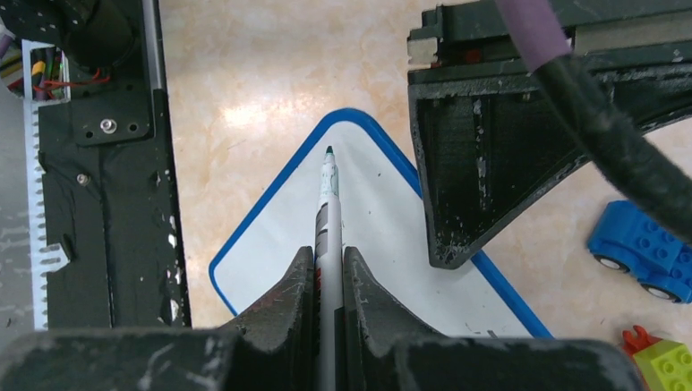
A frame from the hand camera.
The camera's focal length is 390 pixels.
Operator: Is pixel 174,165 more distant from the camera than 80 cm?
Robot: No
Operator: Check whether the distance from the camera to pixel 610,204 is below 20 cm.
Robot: No
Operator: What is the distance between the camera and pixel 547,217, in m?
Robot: 0.357 m
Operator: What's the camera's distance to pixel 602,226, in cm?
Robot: 33.9 cm
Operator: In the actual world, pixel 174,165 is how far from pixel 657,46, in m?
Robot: 0.357 m
